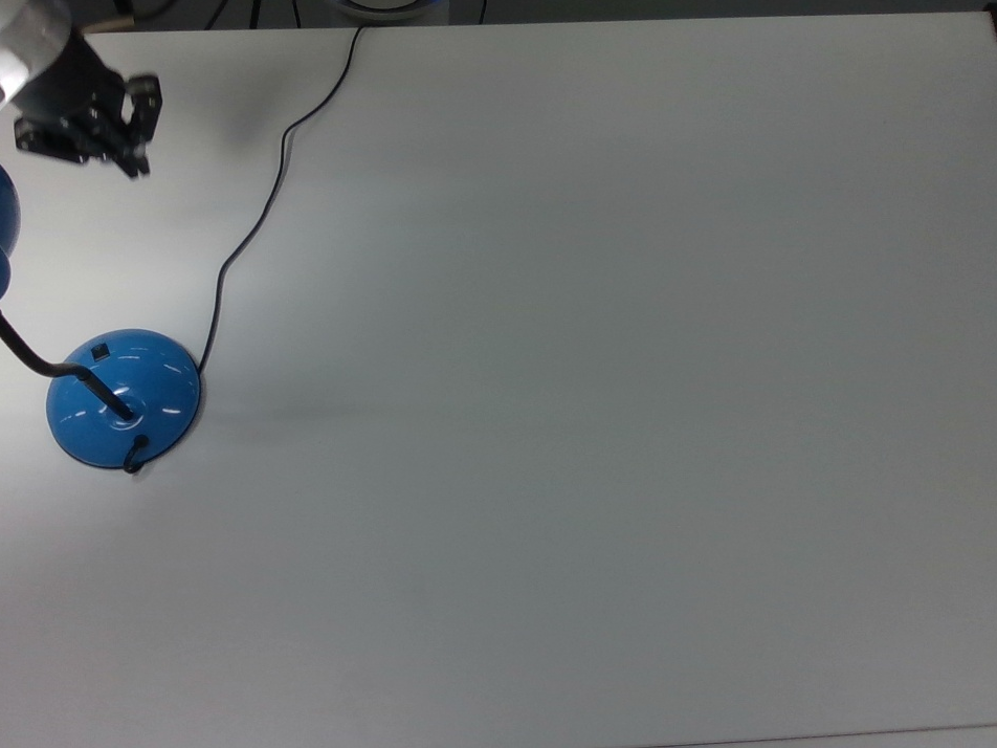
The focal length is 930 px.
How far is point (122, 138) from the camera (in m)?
0.784
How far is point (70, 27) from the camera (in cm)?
68.4
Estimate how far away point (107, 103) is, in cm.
74.1
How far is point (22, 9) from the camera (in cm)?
61.7
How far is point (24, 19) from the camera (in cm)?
62.1
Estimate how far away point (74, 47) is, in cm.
67.9
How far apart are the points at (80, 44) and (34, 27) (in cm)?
5.8
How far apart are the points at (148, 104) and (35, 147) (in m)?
0.102
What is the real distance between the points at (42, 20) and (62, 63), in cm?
4.1
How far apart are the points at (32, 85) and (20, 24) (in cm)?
5.7
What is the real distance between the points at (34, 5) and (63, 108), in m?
0.090
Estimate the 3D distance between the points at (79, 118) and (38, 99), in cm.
6.5
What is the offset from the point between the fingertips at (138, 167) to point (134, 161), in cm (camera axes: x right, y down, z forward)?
0.5, 0.1, -2.5
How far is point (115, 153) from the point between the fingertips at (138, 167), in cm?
3.7
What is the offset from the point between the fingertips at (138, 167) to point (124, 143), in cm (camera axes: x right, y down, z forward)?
0.6, -0.9, -5.3
